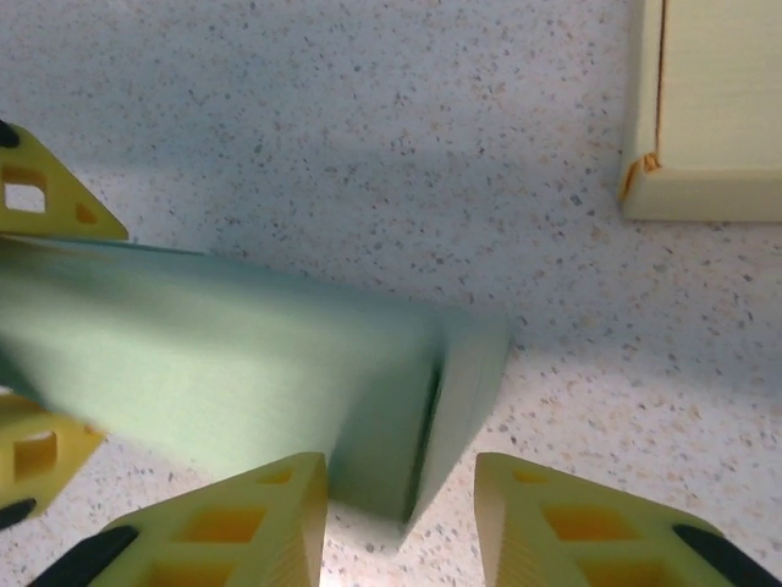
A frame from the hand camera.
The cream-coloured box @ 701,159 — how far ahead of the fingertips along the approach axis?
0.074 m.

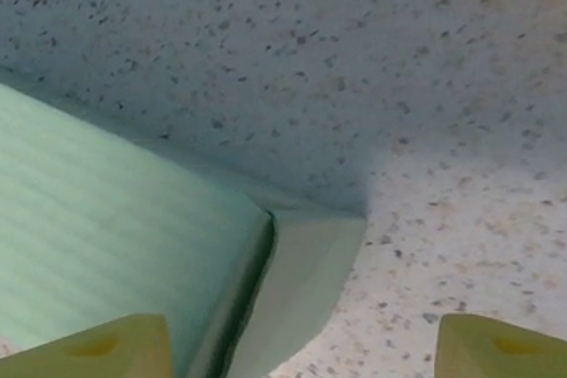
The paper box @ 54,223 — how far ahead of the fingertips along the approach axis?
0.028 m.

